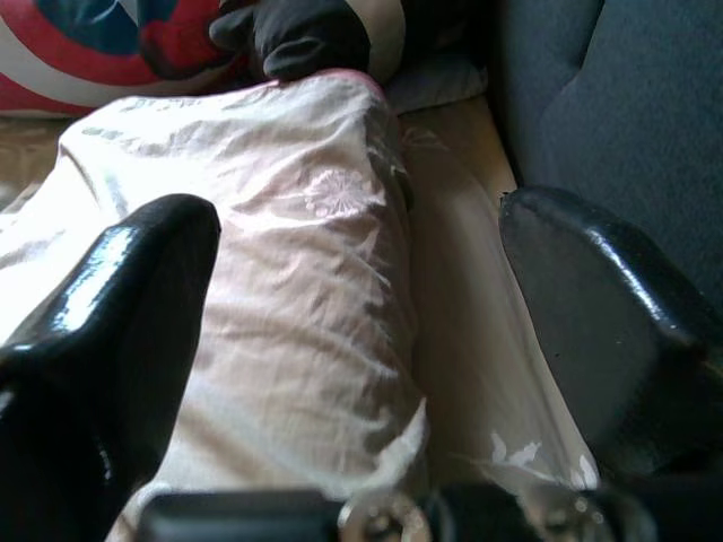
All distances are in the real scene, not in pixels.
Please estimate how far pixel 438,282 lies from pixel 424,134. Roughly 0.224m
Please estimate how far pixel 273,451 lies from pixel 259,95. Roughly 0.366m
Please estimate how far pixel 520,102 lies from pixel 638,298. Roughly 0.471m
